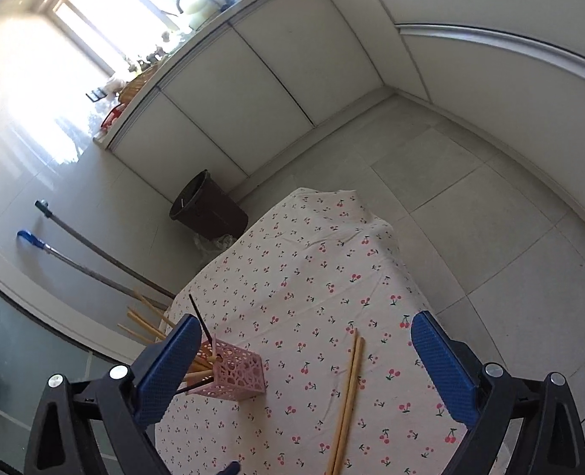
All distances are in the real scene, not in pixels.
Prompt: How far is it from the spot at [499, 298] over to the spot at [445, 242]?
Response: About 20.3 cm.

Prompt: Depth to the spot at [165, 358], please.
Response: 7.9 cm.

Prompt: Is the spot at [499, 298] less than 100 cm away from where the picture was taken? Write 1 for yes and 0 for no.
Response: 1

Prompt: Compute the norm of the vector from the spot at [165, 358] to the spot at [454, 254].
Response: My estimate is 62.7 cm.

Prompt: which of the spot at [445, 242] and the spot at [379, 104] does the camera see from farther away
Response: It's the spot at [379, 104].

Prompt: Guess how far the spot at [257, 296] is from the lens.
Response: It's roughly 46.3 cm from the lens.

